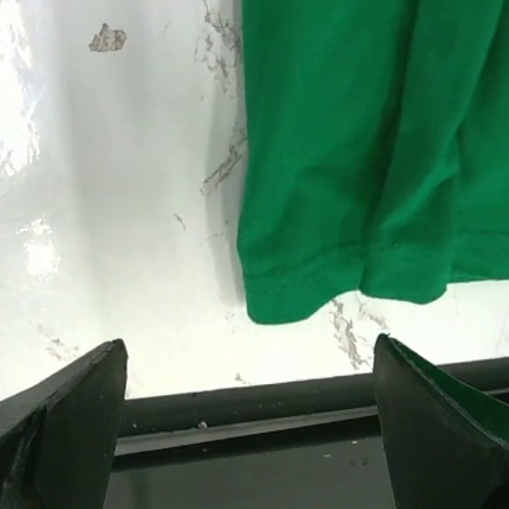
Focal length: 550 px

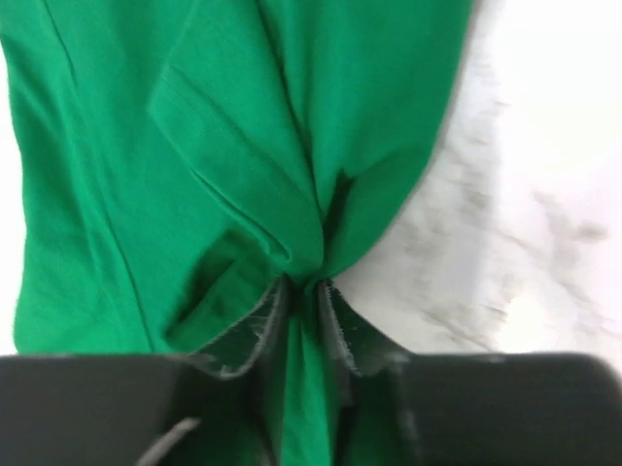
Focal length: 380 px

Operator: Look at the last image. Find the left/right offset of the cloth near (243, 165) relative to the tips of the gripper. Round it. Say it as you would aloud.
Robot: two centimetres left
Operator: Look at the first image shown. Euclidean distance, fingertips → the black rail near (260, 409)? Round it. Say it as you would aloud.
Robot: eleven centimetres
